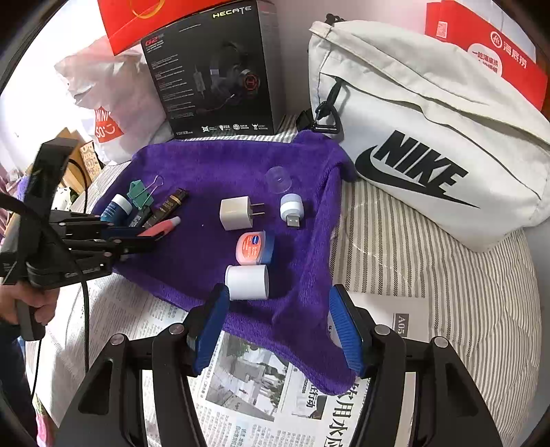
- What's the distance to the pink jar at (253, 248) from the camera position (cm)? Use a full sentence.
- Looking through the camera, the pink jar at (253, 248) is about 18.3 cm away.
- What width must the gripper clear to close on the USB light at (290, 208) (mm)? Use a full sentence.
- In reality, the USB light at (290, 208) is 23 mm wide.
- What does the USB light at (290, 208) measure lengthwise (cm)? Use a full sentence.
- The actual length of the USB light at (290, 208) is close to 3.4 cm.
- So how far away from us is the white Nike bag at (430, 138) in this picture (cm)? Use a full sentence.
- The distance between the lens and the white Nike bag at (430, 138) is 14.2 cm.
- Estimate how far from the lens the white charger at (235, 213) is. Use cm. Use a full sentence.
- Relative to the camera, the white charger at (235, 213) sits at a depth of 20.0 cm.
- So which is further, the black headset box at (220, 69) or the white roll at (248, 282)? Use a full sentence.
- Out of the black headset box at (220, 69) and the white roll at (248, 282), the one further from the camera is the black headset box.
